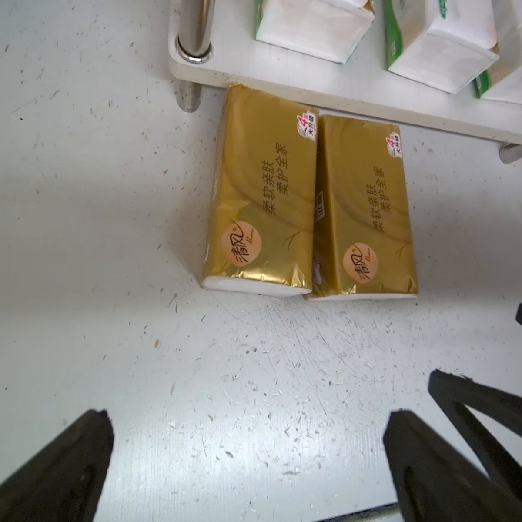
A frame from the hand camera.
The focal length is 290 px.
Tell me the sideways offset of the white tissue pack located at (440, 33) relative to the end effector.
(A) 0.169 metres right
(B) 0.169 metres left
A
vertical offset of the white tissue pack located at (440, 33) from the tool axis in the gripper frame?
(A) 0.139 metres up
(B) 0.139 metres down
A
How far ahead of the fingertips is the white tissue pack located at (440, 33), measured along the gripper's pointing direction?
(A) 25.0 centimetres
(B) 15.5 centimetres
A
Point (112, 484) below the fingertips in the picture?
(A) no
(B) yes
B
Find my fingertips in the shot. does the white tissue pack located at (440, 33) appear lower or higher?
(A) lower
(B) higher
B
